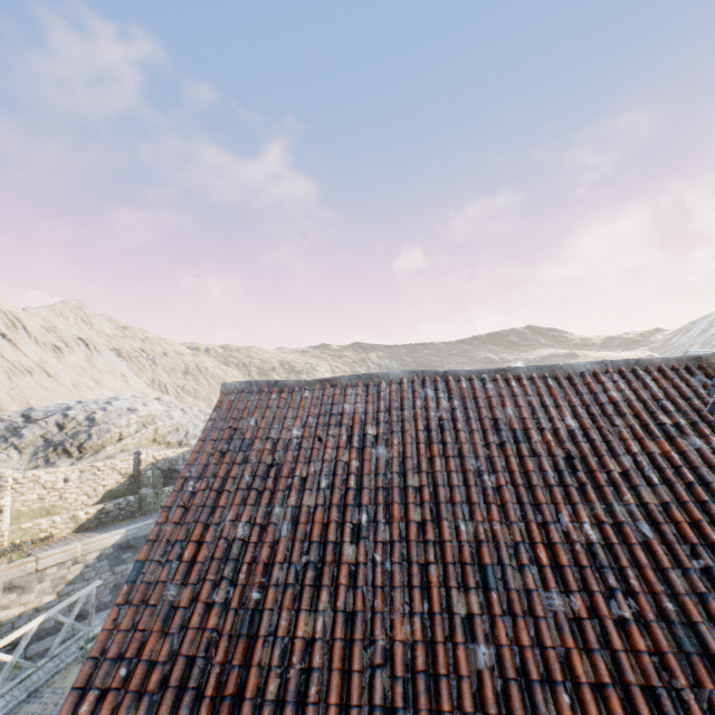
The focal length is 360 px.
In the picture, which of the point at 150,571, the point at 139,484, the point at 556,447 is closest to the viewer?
the point at 150,571

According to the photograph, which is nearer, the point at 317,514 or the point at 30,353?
the point at 317,514

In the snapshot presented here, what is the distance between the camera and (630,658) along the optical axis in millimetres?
3016

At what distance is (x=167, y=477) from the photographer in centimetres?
2152

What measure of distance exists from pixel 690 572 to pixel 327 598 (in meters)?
3.50

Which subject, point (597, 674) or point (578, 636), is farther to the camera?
point (578, 636)

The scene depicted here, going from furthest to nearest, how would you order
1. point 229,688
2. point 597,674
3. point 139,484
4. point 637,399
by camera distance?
1. point 139,484
2. point 637,399
3. point 229,688
4. point 597,674

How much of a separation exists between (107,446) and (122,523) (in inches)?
317

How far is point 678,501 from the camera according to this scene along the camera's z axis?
395cm

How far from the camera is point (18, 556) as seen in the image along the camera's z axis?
45.9ft

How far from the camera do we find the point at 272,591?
3.73 metres

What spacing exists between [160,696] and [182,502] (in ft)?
6.41

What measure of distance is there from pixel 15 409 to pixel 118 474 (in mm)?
37217

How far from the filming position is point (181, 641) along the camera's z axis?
11.6 feet

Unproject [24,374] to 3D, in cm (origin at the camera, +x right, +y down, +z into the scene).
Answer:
(-4737, 246, 5078)

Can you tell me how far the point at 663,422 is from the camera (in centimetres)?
469

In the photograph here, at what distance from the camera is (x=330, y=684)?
3.11m

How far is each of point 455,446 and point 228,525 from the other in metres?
3.08

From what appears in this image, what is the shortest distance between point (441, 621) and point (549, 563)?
4.07ft

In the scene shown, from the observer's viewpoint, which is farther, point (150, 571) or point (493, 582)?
point (150, 571)

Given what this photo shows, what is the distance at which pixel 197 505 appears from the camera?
468 centimetres

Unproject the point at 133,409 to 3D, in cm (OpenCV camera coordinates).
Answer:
(-1767, 410, 2820)

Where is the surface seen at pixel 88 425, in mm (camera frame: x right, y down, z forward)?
(-18942, 4765, 25203)
